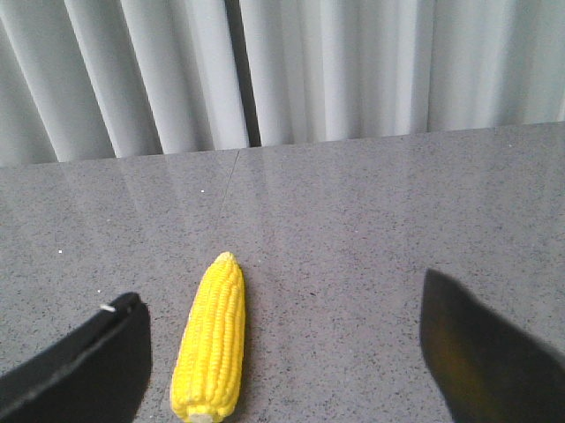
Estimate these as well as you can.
**Question:** how far do I still have to push forward to be even with the corn seen at (207, 374)
In cm, please. Just the number.
**Answer:** 15.4

**Question:** To get the corn seen at (207, 374) straight ahead of the gripper, up or down in its camera view?
**Answer:** down

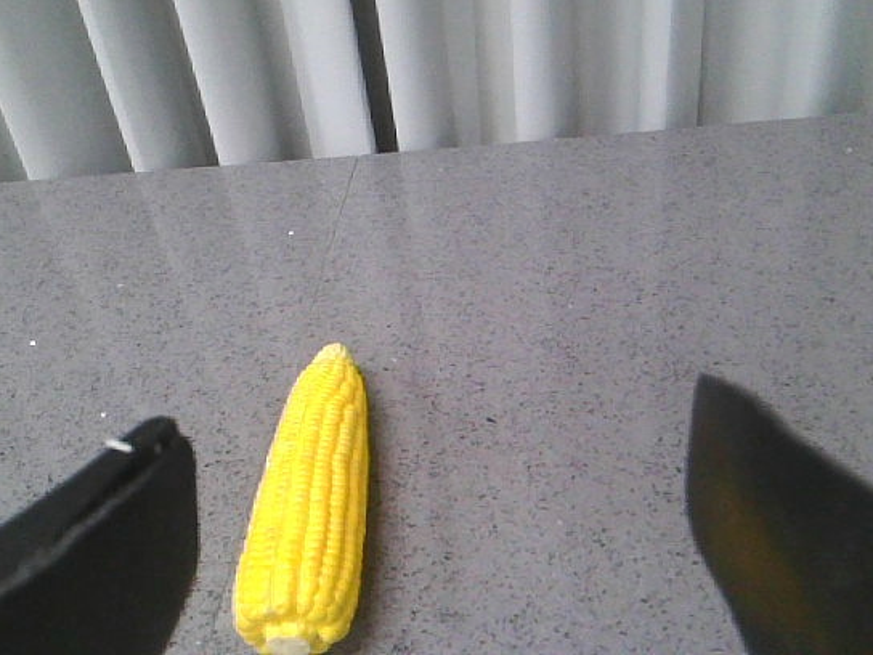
**Question:** how far do I still have to push forward to be even with the corn seen at (299, 567)
In cm, please. Just the number.
**Answer:** 15.5

**Question:** To get the corn seen at (299, 567) straight ahead of the gripper, up or down in its camera view?
**Answer:** down

